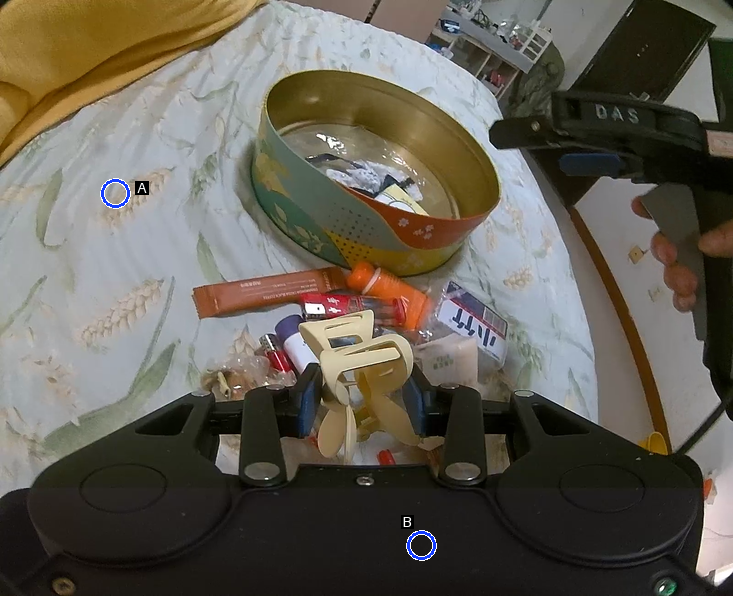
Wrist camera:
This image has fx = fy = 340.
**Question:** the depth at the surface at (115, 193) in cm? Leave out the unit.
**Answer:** 24.5

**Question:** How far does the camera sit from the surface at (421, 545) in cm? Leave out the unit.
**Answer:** 4.3

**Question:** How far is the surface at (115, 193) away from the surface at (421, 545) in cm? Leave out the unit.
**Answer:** 33.6

